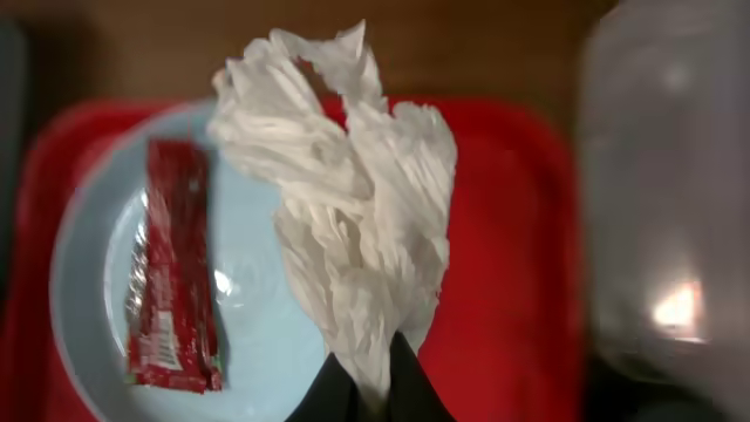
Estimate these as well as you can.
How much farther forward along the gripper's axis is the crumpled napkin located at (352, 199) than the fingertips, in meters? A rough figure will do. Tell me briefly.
Roughly 0.02 m ahead of the tips.
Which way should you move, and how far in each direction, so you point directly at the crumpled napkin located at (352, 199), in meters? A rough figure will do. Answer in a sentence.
Move the gripper 0.01 m to the left and 0.03 m up.
